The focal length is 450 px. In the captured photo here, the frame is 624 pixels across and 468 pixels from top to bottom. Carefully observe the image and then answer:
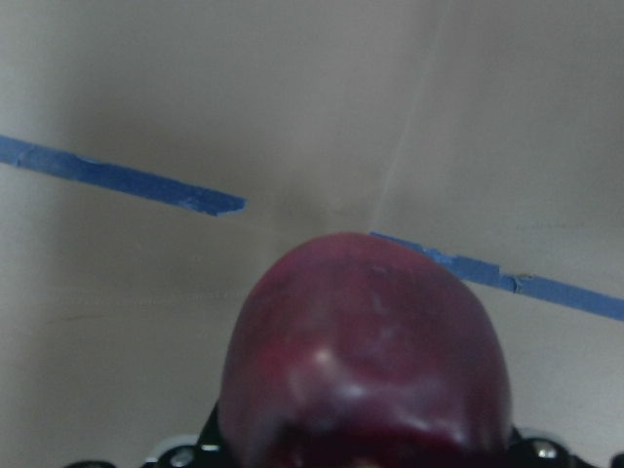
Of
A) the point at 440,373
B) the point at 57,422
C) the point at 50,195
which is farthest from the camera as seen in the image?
the point at 57,422

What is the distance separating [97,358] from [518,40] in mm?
210

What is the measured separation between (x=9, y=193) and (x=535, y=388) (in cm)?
24.0

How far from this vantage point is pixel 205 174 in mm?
173

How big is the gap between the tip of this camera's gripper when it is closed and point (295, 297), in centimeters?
4.0

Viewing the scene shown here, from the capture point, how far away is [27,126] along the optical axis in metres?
0.163

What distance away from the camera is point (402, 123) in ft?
0.565

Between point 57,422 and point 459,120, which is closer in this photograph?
point 459,120

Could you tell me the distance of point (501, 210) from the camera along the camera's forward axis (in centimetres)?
18.6

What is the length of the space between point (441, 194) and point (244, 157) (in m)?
0.079

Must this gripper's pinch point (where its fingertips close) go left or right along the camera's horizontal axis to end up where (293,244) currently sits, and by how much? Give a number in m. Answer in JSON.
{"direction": "left", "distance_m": 0.021}

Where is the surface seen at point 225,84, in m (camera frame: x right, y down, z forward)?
(-0.032, -0.055, 0.164)

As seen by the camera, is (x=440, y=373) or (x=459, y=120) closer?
(x=440, y=373)

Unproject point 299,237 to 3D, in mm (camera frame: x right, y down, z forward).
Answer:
(-6, 1, 183)

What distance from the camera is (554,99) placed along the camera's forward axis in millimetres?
174

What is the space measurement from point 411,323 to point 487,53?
0.103 metres

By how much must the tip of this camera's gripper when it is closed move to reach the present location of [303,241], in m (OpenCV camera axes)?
(-0.017, -0.055, 0.023)

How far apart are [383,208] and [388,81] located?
48 mm

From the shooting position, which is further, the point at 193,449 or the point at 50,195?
the point at 50,195

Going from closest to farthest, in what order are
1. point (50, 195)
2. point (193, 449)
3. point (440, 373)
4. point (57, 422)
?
1. point (193, 449)
2. point (440, 373)
3. point (50, 195)
4. point (57, 422)

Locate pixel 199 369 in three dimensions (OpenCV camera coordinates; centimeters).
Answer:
(-5.0, 5.8, 19.7)

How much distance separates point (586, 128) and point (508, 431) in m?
0.120

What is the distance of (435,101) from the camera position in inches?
6.73

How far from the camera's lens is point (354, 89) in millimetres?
167

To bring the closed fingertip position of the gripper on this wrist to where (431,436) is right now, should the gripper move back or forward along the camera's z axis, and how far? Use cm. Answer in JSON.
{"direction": "back", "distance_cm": 2.0}

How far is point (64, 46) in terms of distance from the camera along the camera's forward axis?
15.6cm

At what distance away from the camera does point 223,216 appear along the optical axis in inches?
7.01
